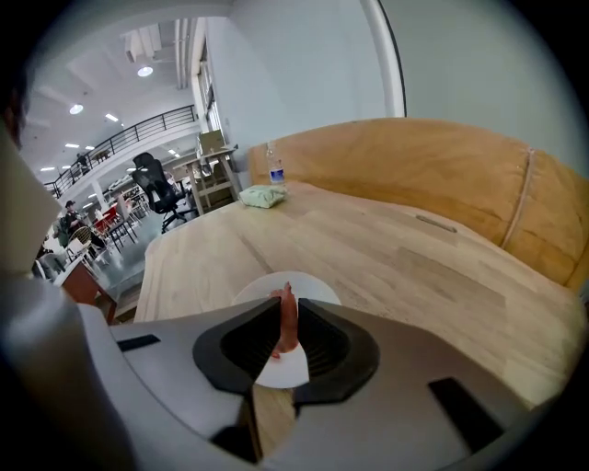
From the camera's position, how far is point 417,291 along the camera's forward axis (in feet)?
0.53

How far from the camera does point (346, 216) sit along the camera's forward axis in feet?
1.23

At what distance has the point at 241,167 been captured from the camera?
5.422ft

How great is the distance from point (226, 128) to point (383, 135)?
223.4cm

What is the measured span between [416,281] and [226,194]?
108.10 inches

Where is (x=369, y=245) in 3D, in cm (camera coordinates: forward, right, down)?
(26.6, 15.7, 2.6)

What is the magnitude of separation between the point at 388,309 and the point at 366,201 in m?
0.38

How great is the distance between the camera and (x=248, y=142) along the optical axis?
1246 millimetres

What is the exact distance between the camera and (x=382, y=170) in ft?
1.34

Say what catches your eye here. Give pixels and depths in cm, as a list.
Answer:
- plate (313, 288): 19.8 cm

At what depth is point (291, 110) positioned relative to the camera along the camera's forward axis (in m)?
0.66

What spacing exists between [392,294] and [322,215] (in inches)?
10.94

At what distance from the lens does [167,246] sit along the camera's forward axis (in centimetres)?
39.3

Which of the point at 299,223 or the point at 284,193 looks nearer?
the point at 299,223

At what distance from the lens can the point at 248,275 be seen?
0.25 m

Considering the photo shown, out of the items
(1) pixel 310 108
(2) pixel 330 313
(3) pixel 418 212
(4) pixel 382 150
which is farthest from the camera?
(1) pixel 310 108

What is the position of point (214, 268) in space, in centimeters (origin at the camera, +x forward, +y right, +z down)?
(27.5, -17.0, 7.7)

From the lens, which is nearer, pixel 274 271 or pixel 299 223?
pixel 274 271
